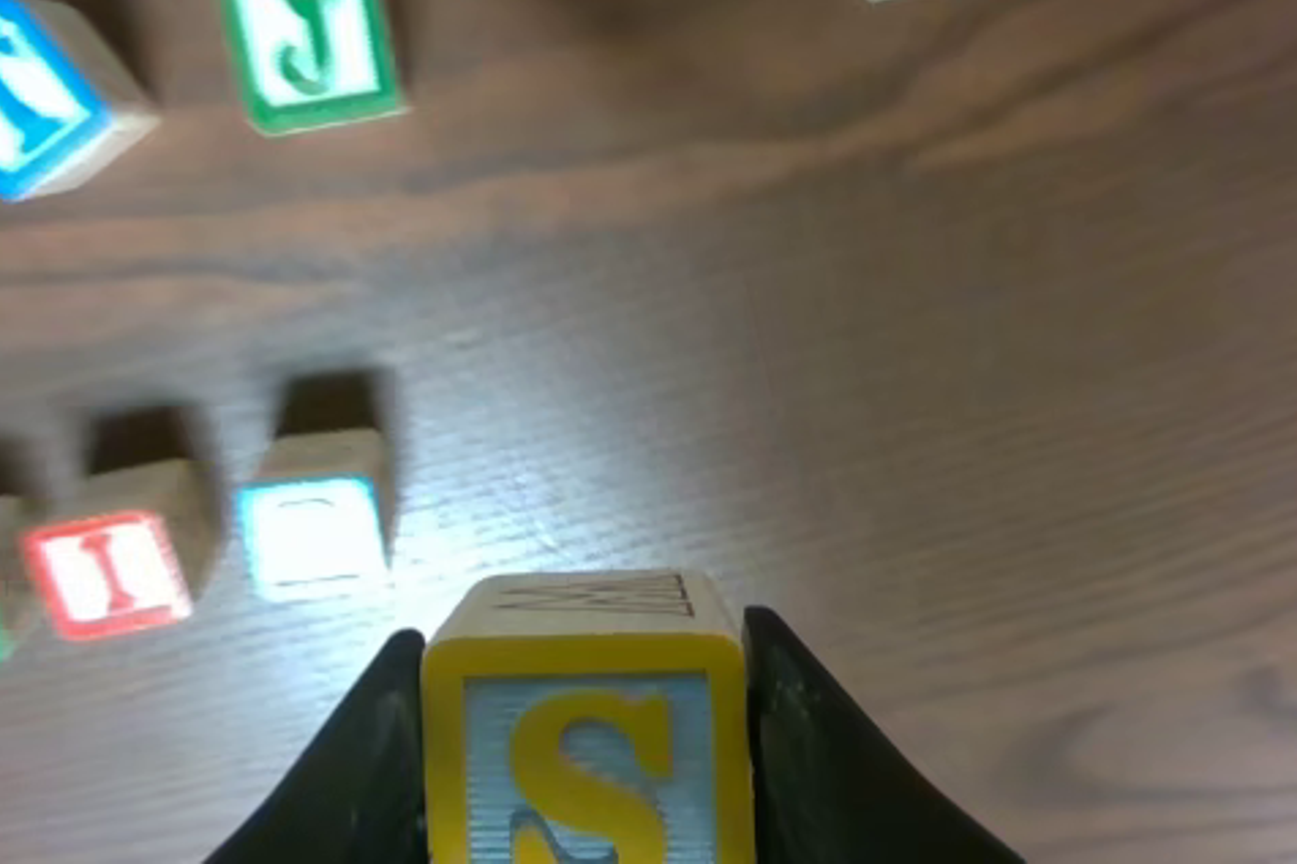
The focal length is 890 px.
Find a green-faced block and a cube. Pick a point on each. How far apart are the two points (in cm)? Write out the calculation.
Green-faced block: at (306, 20), depth ≈ 17.4 cm
Cube: at (584, 663), depth ≈ 7.9 cm
Difference in the image plane ≈ 10.9 cm
Depth difference = 17.4 - 7.9 = 9.5 cm
Distance = √(difference in the image plane² + depth difference²) = √(10.9² + 9.5²) = 14.5 cm
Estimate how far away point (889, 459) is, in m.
0.25
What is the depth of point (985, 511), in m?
0.26
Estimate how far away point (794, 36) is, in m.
0.21
